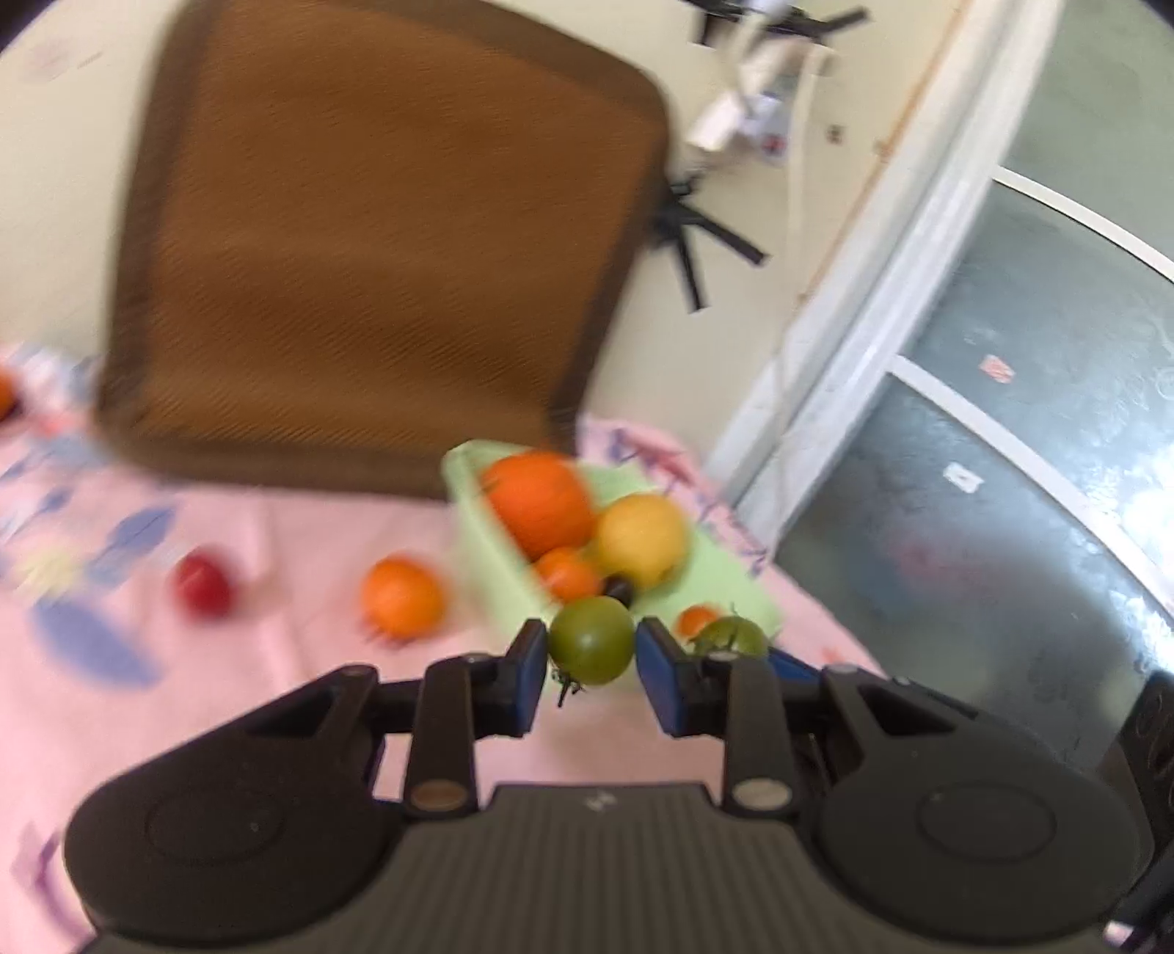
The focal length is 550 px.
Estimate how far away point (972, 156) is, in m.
0.42
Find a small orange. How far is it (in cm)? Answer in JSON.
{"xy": [405, 601], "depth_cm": 22.0}
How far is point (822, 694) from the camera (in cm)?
8.8
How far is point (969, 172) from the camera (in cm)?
42.8
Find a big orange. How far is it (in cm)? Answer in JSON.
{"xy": [536, 492], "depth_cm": 29.4}
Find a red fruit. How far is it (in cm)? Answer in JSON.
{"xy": [202, 584], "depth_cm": 16.7}
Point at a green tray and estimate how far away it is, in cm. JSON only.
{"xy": [503, 581], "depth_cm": 24.2}
